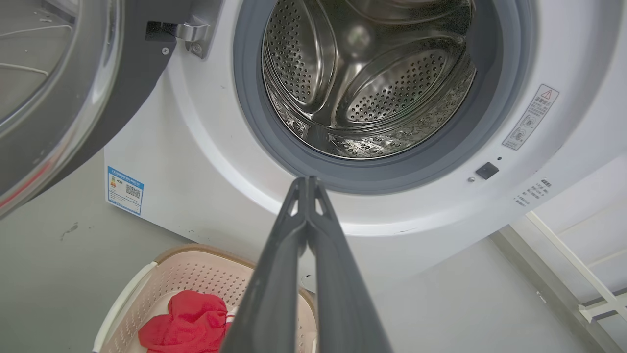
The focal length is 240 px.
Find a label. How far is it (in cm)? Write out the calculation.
Position in the image: (547, 94)
Edges: (511, 148), (551, 88)
Size in pixels = sqrt((551 - 511)^2 + (148 - 88)^2) = 72 px
True size ≈ 8.1 cm
Distance = focal length * true size / size in pixels = 240 * 8.1 / 72 = 27.0 cm
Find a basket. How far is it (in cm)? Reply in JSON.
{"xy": [194, 267], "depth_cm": 42.6}
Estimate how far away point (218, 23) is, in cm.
27.6
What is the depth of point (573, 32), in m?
0.228
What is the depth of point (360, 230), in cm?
43.1
